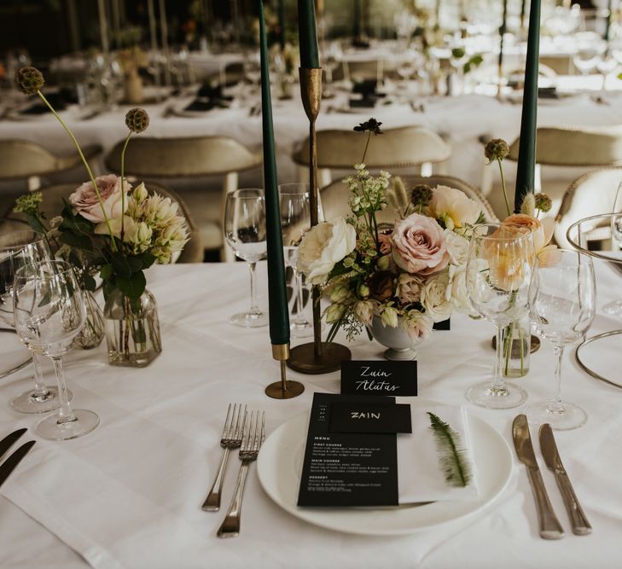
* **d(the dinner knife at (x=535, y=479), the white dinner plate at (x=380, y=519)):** 18 cm
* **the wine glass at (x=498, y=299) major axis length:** 20 cm
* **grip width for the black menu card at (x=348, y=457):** 10 cm
